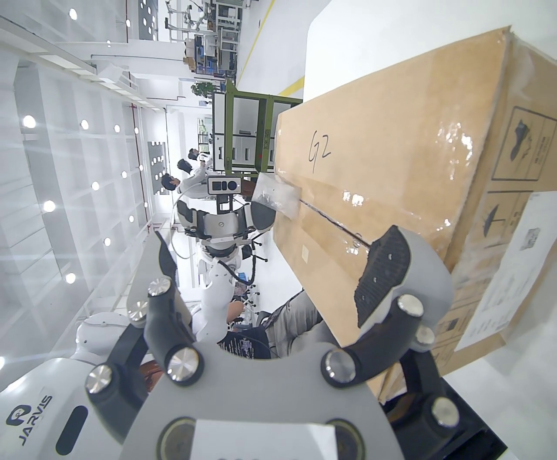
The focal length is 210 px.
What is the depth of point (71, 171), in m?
4.193
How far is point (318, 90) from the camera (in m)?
0.528
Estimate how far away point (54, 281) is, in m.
3.740
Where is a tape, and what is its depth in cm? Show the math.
Location: (279, 196)
Edges: (271, 208), (284, 182)
Span in the image = √((284 − 271)² + (208 − 182)²) = 29 px
Real span ≈ 4.4 cm
Distance from the camera = focal length × real span / span in the image = 210 × 4.4 / 29 = 31.9 cm
